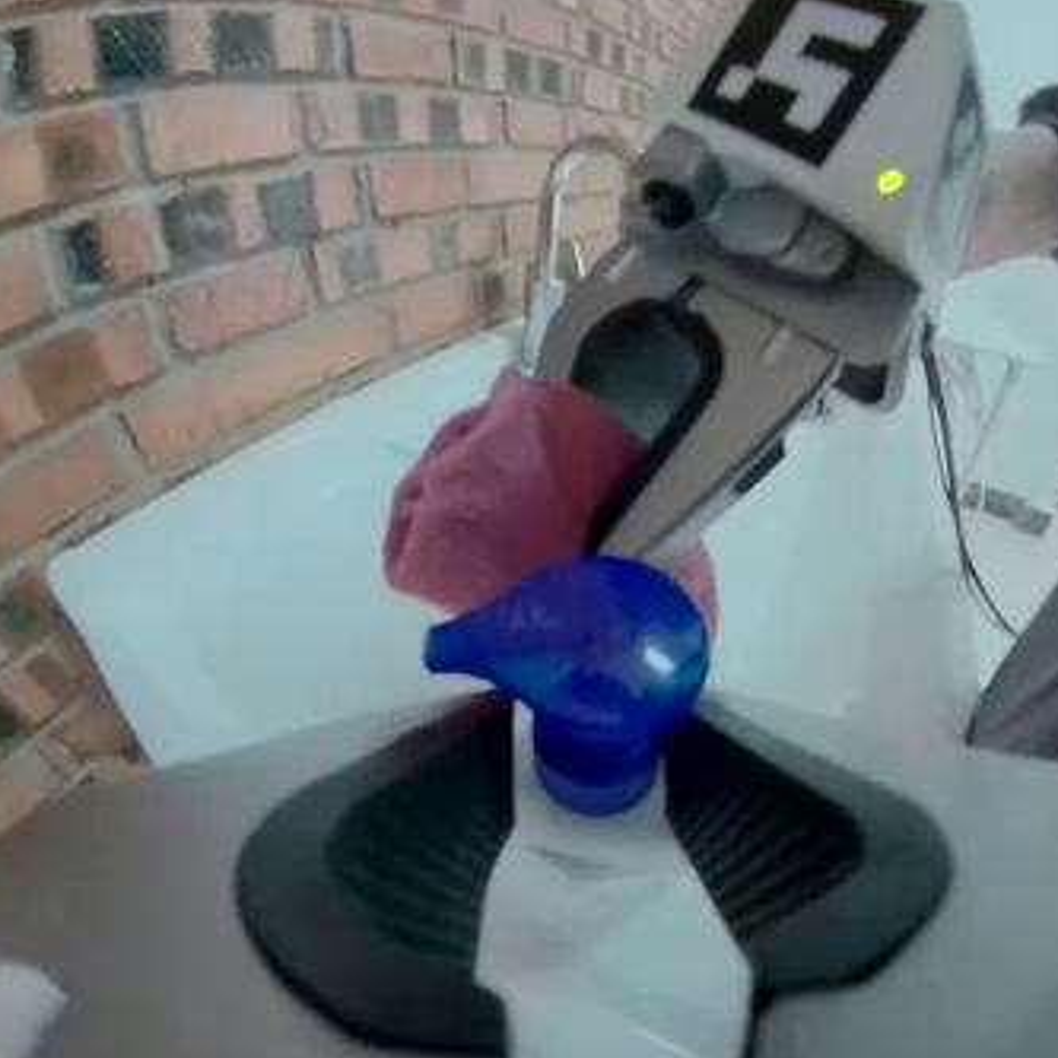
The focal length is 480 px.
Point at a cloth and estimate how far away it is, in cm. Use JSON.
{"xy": [503, 494], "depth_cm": 12.1}
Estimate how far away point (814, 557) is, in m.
0.328
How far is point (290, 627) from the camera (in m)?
0.260
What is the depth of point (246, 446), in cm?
33.6
